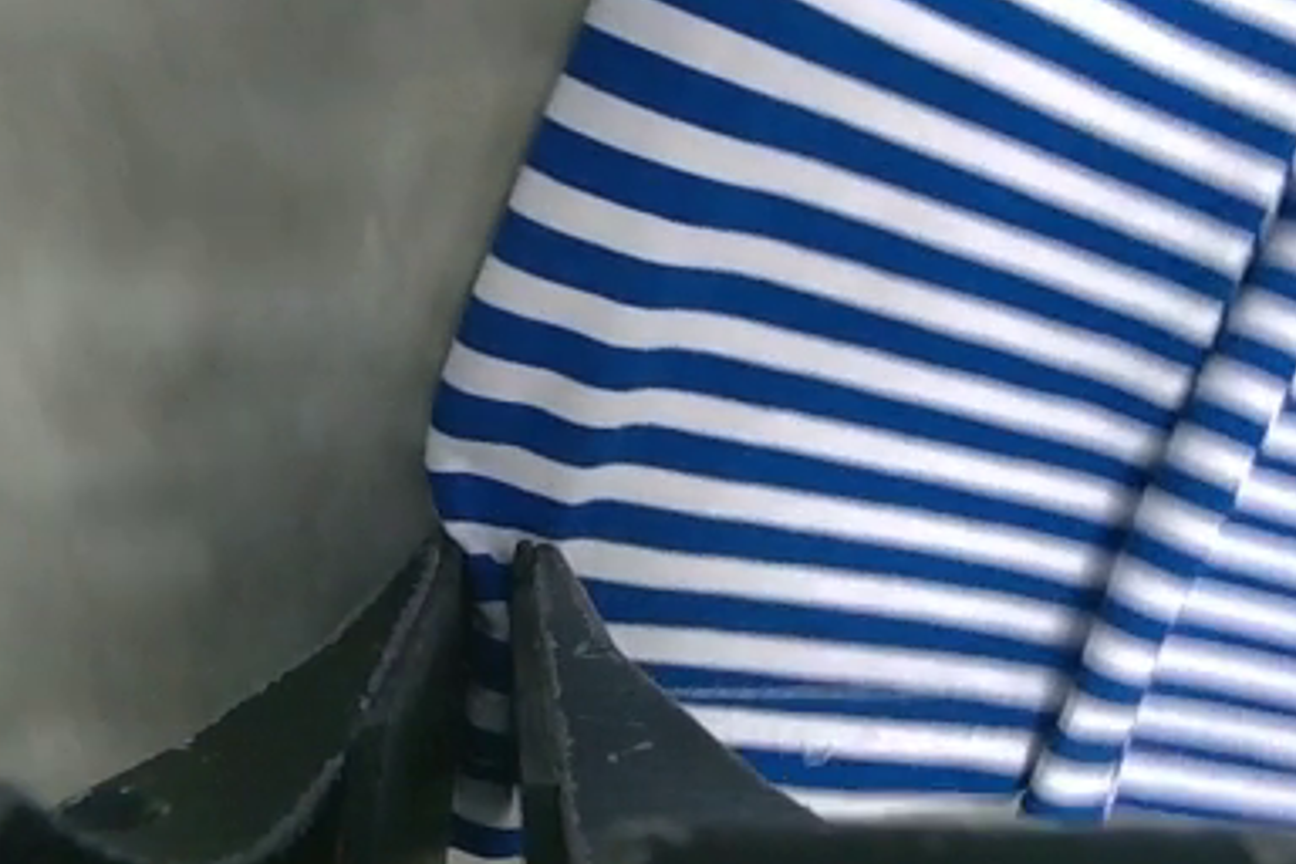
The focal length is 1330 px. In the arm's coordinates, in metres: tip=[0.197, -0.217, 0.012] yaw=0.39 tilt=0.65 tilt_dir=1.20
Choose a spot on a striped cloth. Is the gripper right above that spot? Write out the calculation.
Striped cloth: at (1061, 217)
Going straight down, the gripper lands at: (482, 567)
Gap right in the image ≈ 0.078 m
Gap up in the image ≈ 0.033 m
Image right, in the arm's axes = (cos(yaw), sin(yaw)) = (cos(0.39), sin(0.39)) = (0.925, 0.380)
Image up, in the arm's axes = (-sin(yaw), cos(yaw)) = (-0.380, 0.925)
Move = gap right * image right + gap up * image up = 0.078 * (0.925, 0.380) + 0.033 * (-0.380, 0.925) = (0.060, 0.060) m
Target = tip + move = (0.197, -0.217) + (0.060, 0.060) = (0.257, -0.157) m
Length of the move = sqrt(0.060^2 + 0.060^2) = 0.085 m
Lined up (within 0.02 m)? 0.085 >= 0.02, so no
